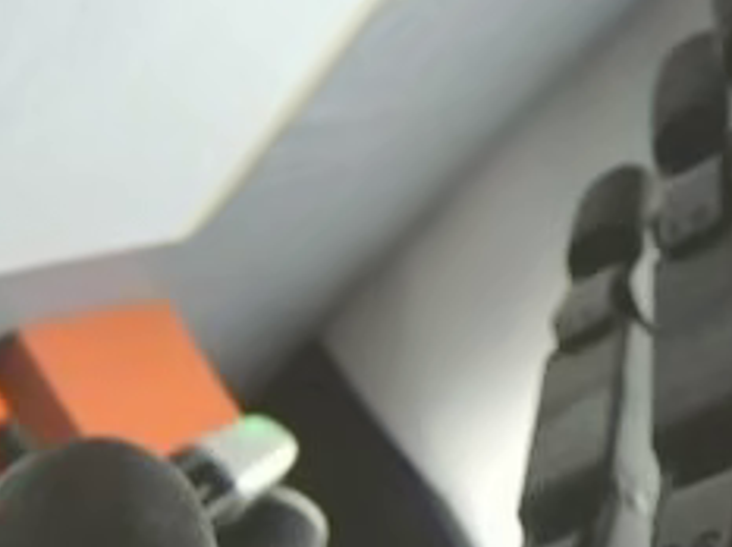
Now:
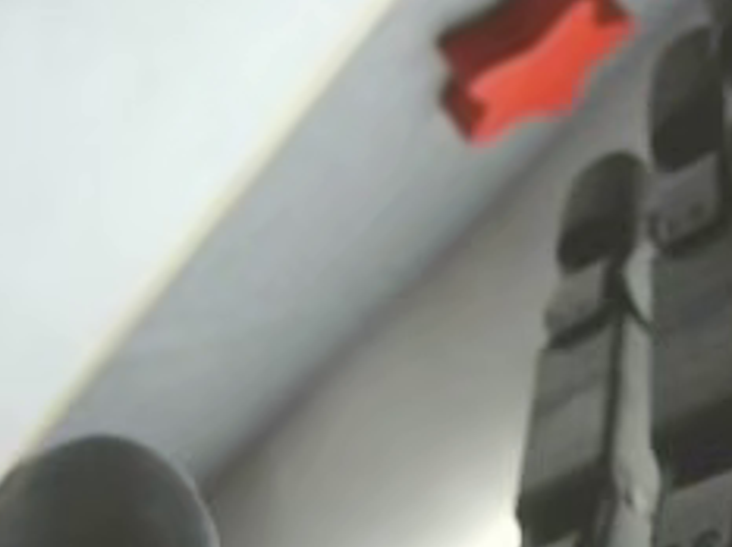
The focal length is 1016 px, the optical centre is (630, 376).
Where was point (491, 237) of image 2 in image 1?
[632, 36]
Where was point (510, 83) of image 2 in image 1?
out of view
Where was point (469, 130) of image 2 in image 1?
out of view
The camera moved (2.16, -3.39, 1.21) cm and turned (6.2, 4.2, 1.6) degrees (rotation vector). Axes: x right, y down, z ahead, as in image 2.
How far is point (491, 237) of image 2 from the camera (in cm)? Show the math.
Match in image 1: (632, 36)
Lens distortion: small
Without the rotation = (632, 36) rotated by (-6.2, -4.2, -1.6) degrees = (551, 155)
Parallax in y = 155 - 237 = -82 px
Pixels from centre = 155 - 376 = -221 px
Depth = (focal length × move down - pixels from centre × move ahead) / parallax = (1016 × (-3.39) - (-221) × 1.21) / (-82) = (-3444.24 - (-267.41)) / (-82) = -3176.83 / (-82) = 38.7 cm
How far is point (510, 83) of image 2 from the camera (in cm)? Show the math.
Match in image 1: out of view, so can't triangulate
Depth by eye ≈ 26.7 cm
